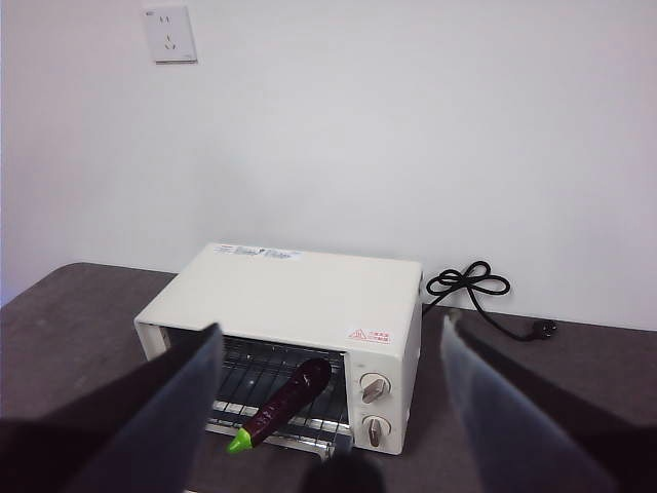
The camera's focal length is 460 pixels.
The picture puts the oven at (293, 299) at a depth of 63.3 centimeters.
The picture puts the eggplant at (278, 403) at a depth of 59.0 centimeters.
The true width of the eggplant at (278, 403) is 3.8 centimeters.
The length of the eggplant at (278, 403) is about 15.5 centimeters.
